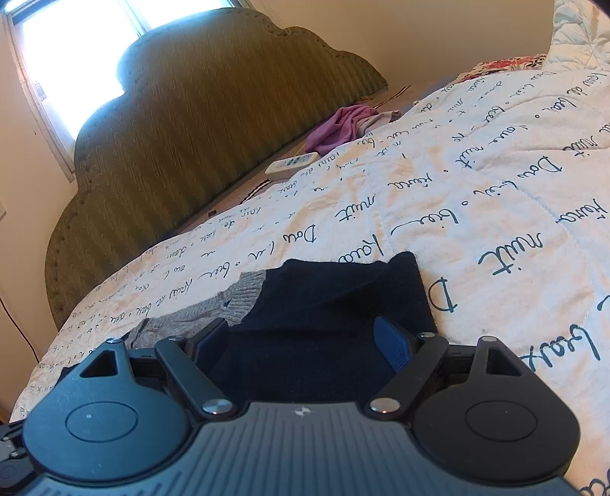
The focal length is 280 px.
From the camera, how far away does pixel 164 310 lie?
309 mm

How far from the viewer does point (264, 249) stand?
0.293m

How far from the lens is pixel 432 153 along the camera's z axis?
267 millimetres

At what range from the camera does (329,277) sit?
0.192 meters

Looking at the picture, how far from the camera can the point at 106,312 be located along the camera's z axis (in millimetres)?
431

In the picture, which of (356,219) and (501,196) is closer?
(501,196)

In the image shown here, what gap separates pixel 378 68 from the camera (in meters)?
1.562

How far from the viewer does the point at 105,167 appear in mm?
759

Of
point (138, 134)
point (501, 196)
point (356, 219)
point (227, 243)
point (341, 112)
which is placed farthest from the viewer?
point (138, 134)

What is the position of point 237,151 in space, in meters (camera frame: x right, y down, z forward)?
(-0.255, -0.408, 1.050)

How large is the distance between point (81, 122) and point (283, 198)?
961 millimetres

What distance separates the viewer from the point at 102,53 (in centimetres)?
72.3

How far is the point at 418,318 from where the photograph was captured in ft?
0.415

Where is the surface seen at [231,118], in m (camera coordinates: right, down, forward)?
(-0.280, -0.545, 1.020)

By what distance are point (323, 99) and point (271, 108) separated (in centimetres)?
32.8

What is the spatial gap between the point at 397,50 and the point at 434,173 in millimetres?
1728

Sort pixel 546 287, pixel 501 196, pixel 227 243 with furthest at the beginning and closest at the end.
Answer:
pixel 227 243 → pixel 501 196 → pixel 546 287

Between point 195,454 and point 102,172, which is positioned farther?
point 102,172

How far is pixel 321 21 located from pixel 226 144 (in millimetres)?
1082

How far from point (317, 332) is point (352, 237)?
0.341 feet

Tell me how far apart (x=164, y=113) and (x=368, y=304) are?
1.040m

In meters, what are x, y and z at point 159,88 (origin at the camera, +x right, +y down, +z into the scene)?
(-0.530, -0.618, 0.828)
